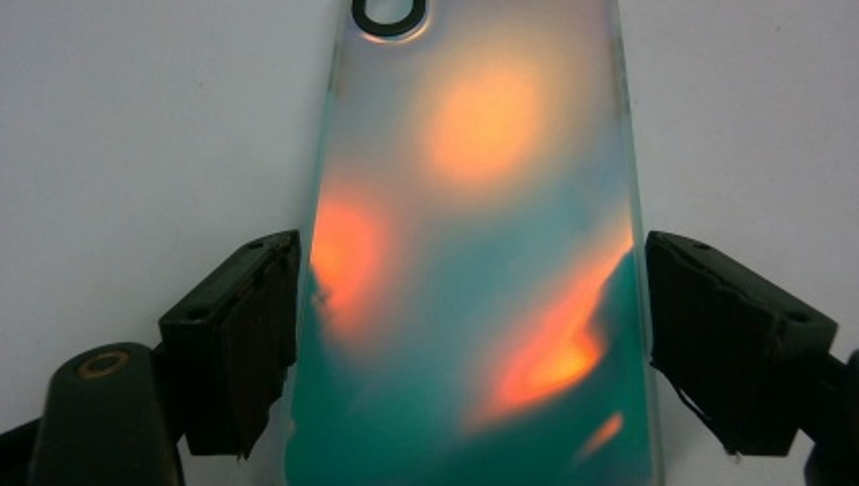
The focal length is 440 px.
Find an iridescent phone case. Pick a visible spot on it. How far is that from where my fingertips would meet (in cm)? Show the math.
Where the fingertips would meet: pixel (469, 269), depth ≈ 11.2 cm
Iridescent phone case: pixel (477, 266), depth ≈ 8.3 cm
Ahead = object depth - fingertip depth = 8.3 - 11.2 = -2.9 cm
Right of the fingertips ≈ -0.1 cm
Down from the fingertips ≈ -0.2 cm
Distance = √(ahead² + right² + down²) = √((-2.9)² + (-0.1)² + (-0.2)²) = 2.9 cm
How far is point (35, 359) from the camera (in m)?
0.099
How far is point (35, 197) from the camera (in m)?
0.112
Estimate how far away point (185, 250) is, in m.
0.108
